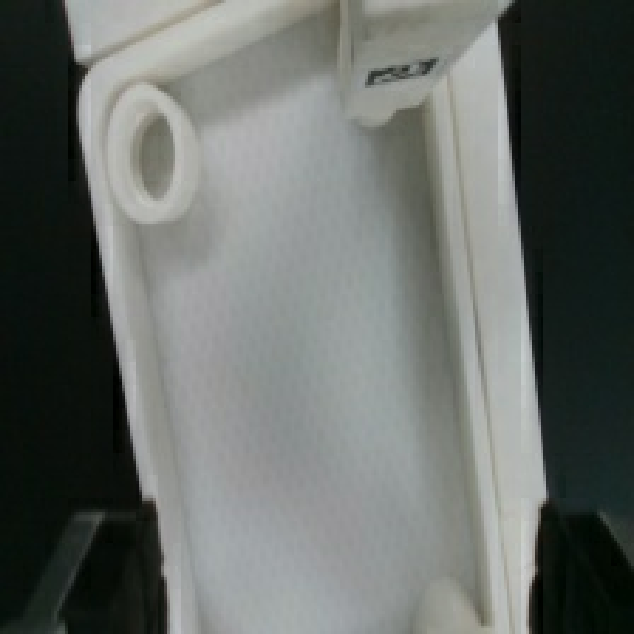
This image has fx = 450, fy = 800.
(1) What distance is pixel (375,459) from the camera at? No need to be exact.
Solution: 22 cm.
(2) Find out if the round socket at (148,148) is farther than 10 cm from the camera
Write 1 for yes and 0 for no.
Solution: 1
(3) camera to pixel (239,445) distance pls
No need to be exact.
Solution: 22 cm.
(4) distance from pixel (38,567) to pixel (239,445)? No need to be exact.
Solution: 11 cm.
